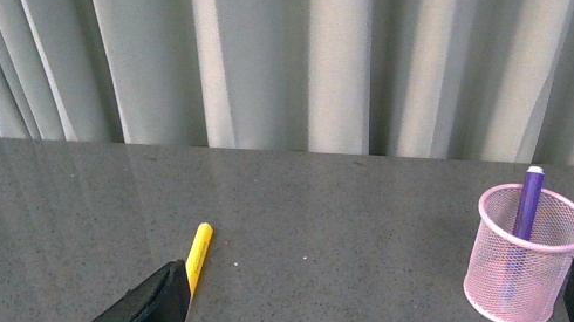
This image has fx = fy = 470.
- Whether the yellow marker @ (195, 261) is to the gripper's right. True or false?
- False
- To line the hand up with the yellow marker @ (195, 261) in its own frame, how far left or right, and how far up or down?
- Left by 5.4 inches and down by 8.8 inches
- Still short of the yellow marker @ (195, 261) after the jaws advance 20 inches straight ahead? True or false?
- False
